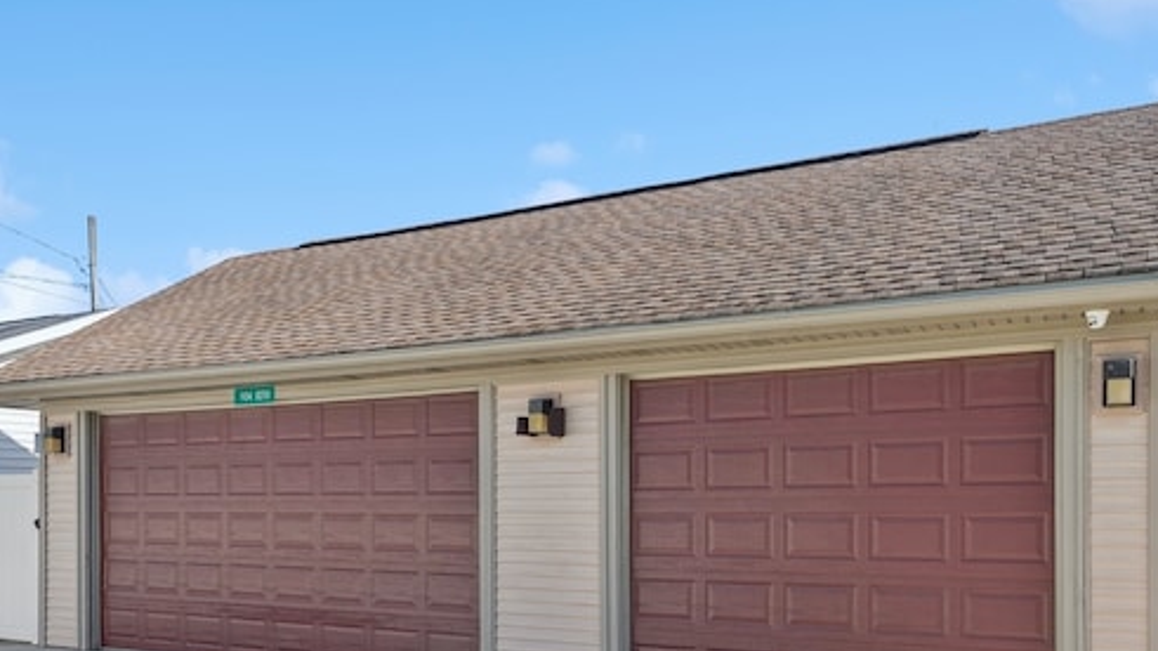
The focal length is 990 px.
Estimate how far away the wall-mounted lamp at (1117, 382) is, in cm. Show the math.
Edge pixels: (1119, 357), (1119, 408)
True size ≈ 28.5 cm
Size in the image = 408 − 357 = 51 px
Distance from the camera = focal length × true size / size in the image = 990 × 28.5 / 51 = 553.2 cm
